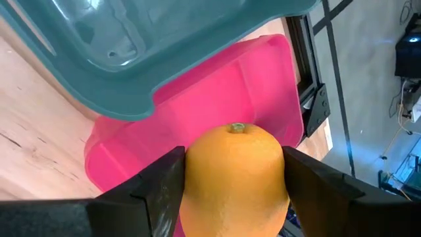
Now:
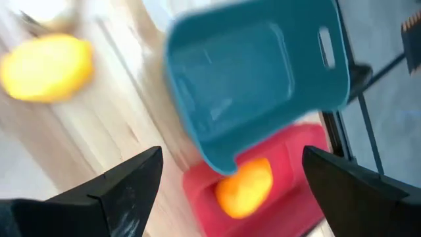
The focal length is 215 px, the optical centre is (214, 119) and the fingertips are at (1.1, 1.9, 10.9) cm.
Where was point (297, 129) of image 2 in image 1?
[252, 41]
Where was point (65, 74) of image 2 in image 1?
out of view
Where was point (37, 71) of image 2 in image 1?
out of view
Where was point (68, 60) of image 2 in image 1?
out of view
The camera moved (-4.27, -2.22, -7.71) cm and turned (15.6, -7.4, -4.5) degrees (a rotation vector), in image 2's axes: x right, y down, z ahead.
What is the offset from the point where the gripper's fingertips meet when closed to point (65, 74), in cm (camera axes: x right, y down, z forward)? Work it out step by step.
Same point in image 1: out of view, so can't triangulate
Depth by eye ≈ 16.7 cm
Right of the camera = (x - centre x) * depth / focal length = (65 - 214) * 16.7 / 215 = -11.6 cm
Down from the camera = (y - centre y) * depth / focal length = (74 - 119) * 16.7 / 215 = -3.5 cm
Offset = (right, down, depth) - fingertips = (-11.6, -3.5, 16.7) - (1.1, 1.9, 10.9) = (-12.7, -5.4, 5.8) cm
Would the fingertips close on that exact spot? no
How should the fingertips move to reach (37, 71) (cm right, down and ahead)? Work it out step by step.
Same point in image 1: out of view, so can't triangulate
Depth by eye ≈ 15.9 cm
Right of the camera ≈ -13.3 cm
Down from the camera ≈ -3.6 cm
Offset = (right, down, depth) - fingertips = (-13.3, -3.6, 15.9) - (1.1, 1.9, 10.9) = (-14.4, -5.5, 5.0) cm
Would the fingertips close on that exact spot? no
